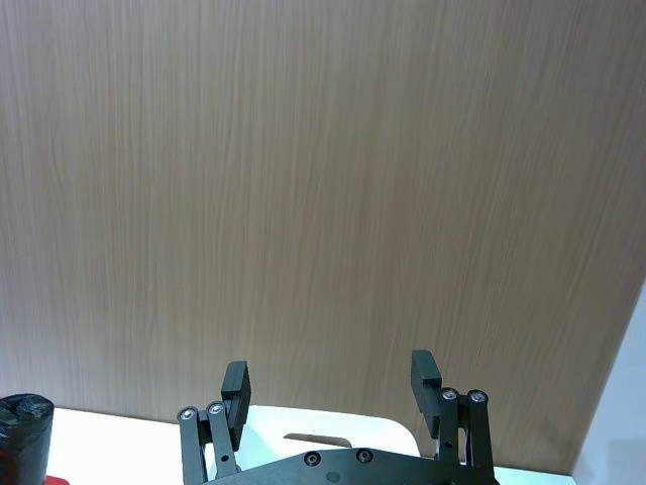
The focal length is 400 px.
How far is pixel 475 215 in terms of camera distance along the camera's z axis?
438 mm

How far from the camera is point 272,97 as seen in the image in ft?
1.367

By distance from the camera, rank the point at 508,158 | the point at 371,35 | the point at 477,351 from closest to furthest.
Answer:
the point at 371,35 < the point at 508,158 < the point at 477,351

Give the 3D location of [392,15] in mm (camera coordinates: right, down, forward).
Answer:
(69, -222, 386)

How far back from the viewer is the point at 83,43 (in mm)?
413

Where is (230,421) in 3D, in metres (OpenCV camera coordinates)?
(-0.029, 0.057, 0.126)

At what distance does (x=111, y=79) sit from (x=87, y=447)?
1.434 feet

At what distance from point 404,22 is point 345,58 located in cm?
6.5

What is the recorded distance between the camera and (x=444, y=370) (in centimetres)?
49.7

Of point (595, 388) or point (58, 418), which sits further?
point (58, 418)

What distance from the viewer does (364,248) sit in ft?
1.502

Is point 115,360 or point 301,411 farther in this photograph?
point 115,360

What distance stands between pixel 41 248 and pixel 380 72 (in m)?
0.447

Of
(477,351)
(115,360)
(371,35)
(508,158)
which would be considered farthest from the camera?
(115,360)

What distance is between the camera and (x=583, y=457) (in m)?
0.508

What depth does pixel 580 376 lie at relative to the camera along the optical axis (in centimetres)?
48.7

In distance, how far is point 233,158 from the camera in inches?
17.24

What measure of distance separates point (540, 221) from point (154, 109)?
1.440 feet

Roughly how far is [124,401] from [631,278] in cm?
65.3

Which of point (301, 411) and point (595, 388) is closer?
point (301, 411)

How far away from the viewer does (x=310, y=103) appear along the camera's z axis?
0.416 m

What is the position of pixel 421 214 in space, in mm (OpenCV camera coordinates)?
(111, -31, 442)

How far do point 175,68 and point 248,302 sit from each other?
274 millimetres
